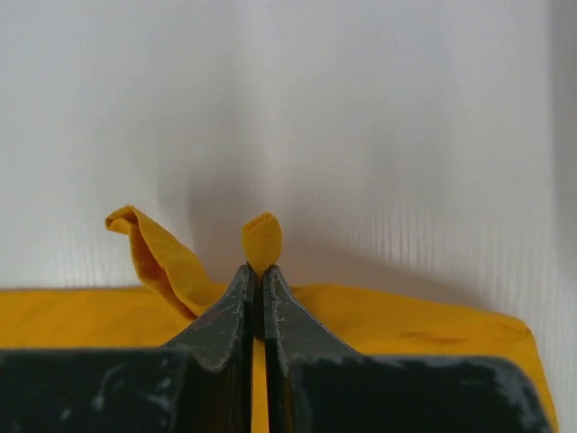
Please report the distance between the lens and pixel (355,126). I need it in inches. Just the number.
9.3
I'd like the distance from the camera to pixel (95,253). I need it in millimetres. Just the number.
243
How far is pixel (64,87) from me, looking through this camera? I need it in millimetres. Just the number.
240
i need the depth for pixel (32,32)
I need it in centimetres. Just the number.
23.9
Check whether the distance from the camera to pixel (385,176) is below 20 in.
yes
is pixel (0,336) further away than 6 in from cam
yes
